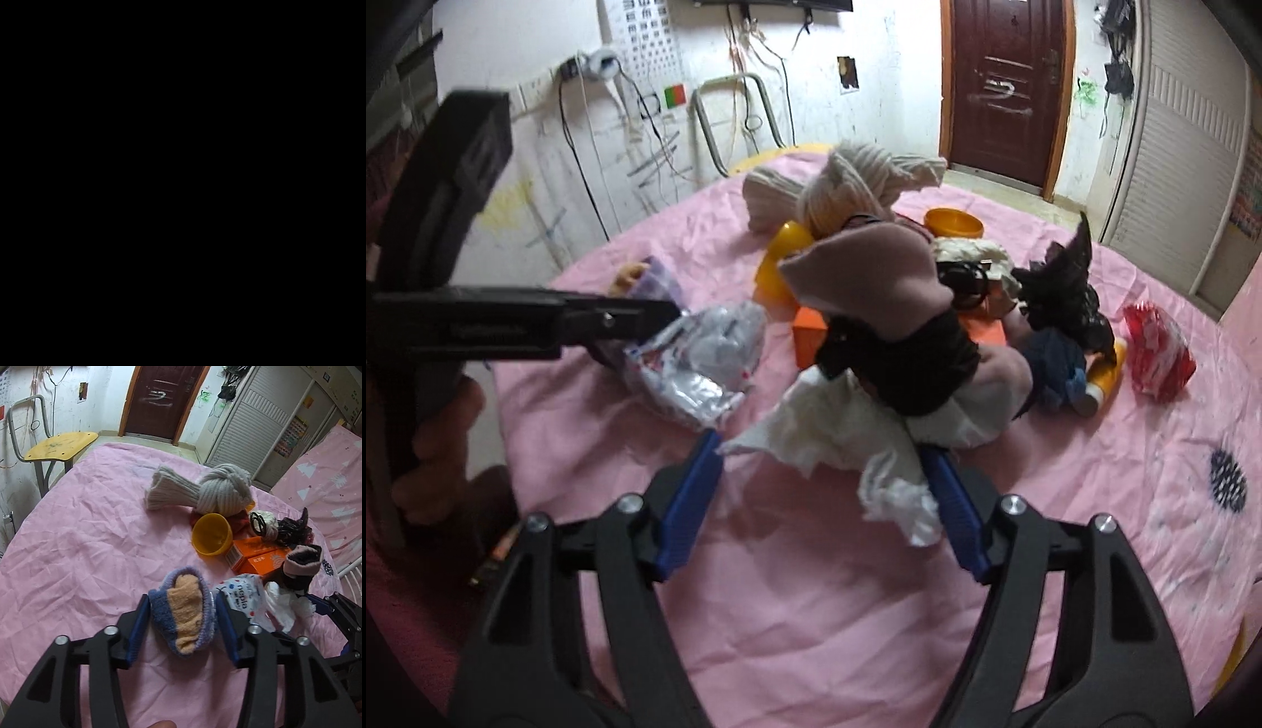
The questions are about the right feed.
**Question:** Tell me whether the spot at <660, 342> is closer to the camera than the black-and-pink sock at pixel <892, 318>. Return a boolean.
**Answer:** false

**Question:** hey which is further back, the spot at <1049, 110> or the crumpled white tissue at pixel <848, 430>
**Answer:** the spot at <1049, 110>

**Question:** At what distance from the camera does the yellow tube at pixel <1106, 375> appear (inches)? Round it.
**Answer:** approx. 5 inches

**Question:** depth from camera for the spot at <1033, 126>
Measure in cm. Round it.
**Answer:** approx. 160 centimetres

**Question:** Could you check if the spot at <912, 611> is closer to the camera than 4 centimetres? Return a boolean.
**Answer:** false

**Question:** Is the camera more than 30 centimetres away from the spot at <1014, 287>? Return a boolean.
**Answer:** false

